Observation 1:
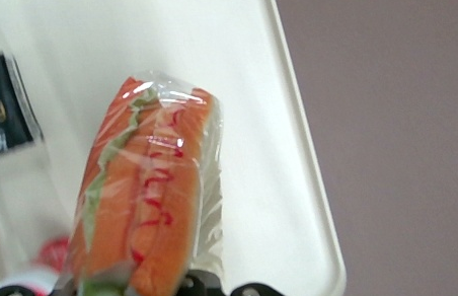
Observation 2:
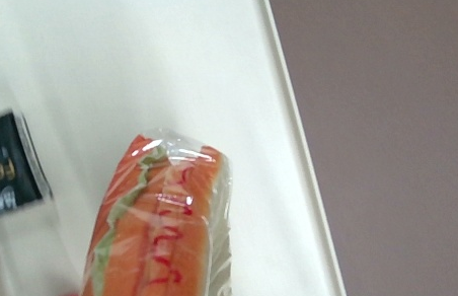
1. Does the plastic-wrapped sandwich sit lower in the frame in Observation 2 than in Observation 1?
Yes
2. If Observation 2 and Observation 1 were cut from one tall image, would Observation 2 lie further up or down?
Up
